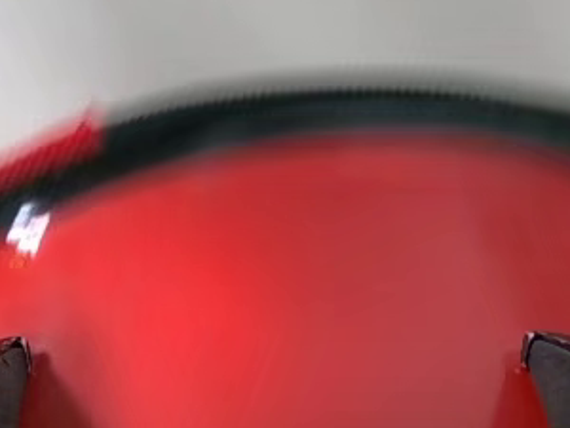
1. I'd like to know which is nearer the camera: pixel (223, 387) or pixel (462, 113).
Pixel (223, 387)
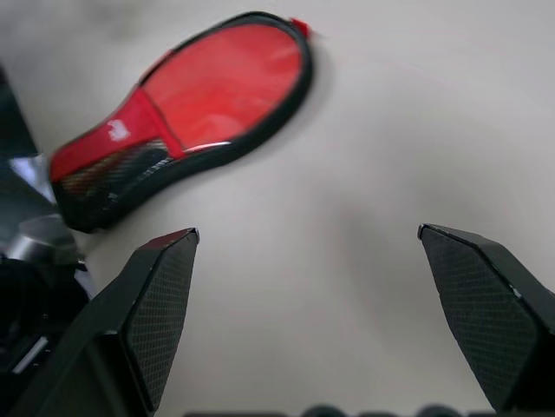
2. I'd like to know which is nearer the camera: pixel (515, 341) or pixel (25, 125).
Pixel (515, 341)
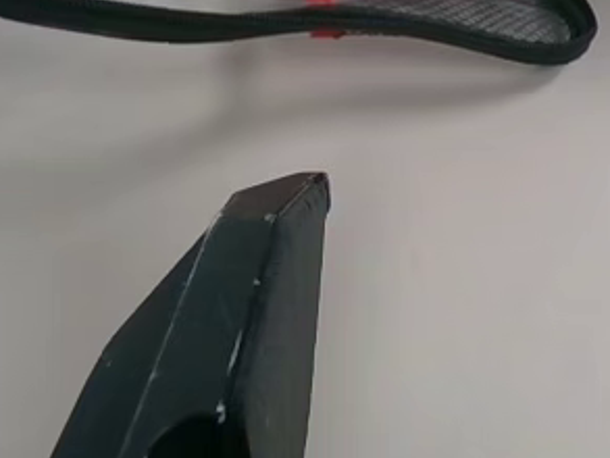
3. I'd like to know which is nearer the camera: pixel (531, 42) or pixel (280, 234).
Pixel (280, 234)
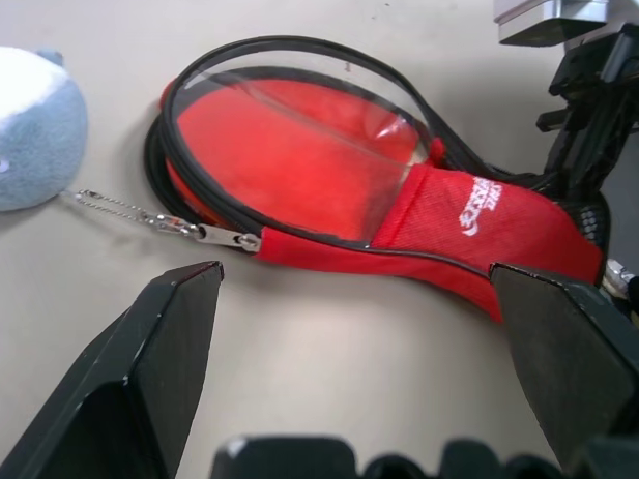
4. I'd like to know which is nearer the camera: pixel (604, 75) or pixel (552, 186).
Pixel (604, 75)
